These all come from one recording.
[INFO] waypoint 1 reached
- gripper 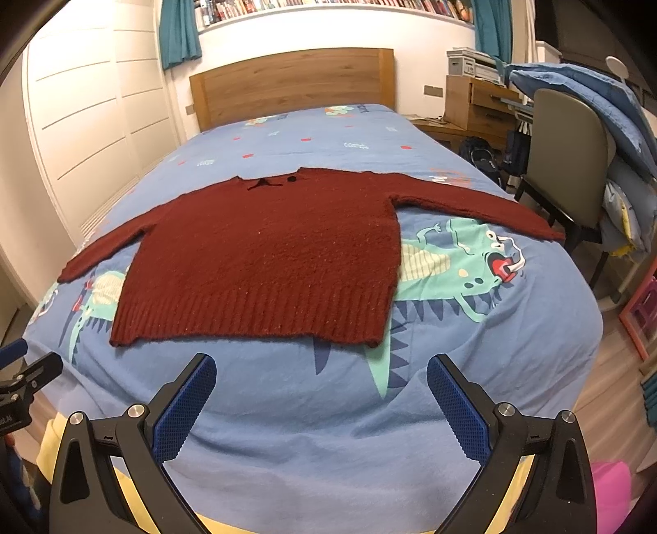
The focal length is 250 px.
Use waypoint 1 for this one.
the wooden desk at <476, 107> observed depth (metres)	1.27
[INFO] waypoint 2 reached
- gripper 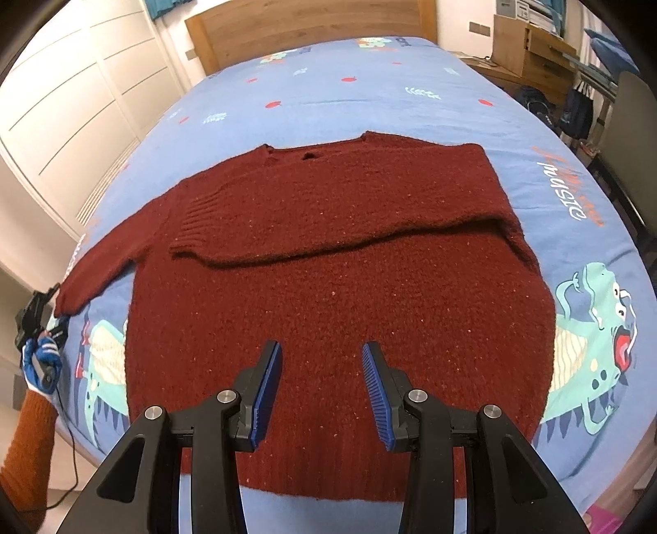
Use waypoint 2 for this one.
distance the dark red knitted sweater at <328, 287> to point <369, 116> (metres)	0.39
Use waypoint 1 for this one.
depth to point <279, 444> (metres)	0.20
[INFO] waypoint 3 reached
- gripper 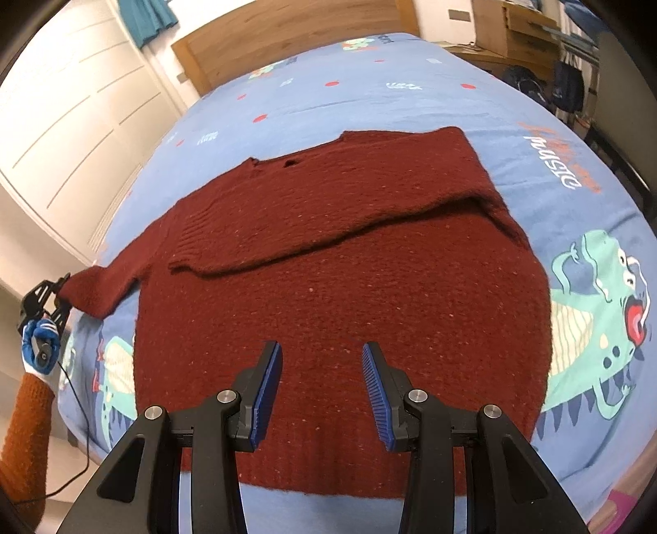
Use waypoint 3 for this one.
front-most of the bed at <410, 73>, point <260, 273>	point <260, 273>
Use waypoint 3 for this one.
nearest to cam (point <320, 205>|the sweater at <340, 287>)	sweater at <340, 287>
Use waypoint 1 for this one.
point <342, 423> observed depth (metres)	0.21
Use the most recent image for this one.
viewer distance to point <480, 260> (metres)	0.20
